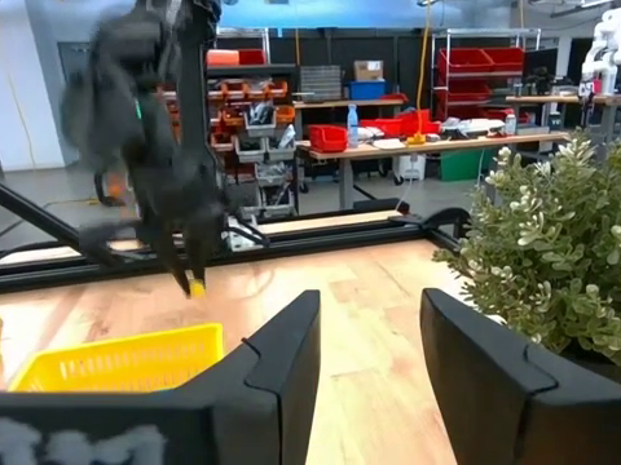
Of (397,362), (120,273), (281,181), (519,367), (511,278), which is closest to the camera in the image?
(519,367)

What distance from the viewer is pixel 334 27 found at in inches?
174.14

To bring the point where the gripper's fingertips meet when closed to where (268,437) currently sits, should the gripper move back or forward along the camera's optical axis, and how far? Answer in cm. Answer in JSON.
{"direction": "back", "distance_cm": 5.5}

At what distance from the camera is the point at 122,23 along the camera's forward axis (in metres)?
0.411

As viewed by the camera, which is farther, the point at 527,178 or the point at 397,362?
the point at 397,362

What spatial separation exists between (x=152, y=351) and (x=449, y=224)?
530mm

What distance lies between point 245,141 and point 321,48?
8.829 feet

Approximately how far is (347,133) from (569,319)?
2.149 meters

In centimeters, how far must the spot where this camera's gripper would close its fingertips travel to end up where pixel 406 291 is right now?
44.7

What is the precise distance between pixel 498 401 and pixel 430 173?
4.951 meters

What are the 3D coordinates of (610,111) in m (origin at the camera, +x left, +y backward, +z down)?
(-2.261, -3.028, -0.914)

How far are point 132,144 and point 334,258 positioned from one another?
0.370 meters

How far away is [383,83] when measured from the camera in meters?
4.261

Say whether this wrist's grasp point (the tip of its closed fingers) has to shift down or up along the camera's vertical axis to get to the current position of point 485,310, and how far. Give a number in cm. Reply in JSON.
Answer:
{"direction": "down", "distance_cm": 3.4}

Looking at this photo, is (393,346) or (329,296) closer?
(393,346)

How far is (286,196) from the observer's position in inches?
90.66

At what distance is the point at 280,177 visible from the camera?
2.258 m

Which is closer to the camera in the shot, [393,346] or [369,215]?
[393,346]

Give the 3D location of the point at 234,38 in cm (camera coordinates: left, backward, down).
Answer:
(73.7, -412.2, -190.8)

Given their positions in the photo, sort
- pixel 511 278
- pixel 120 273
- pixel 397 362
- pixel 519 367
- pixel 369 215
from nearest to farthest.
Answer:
pixel 519 367
pixel 511 278
pixel 397 362
pixel 120 273
pixel 369 215

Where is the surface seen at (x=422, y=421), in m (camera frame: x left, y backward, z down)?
(-0.089, -0.327, 0.151)

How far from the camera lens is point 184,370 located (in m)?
0.373

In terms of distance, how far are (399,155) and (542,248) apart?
2.196 m

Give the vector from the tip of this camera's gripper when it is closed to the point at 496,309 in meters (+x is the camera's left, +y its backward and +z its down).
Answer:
(-0.107, -0.161, 0.032)

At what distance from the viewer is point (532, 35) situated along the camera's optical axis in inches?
189.92

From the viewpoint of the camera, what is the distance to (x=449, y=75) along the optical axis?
4.477 meters

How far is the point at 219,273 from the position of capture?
62.4 centimetres
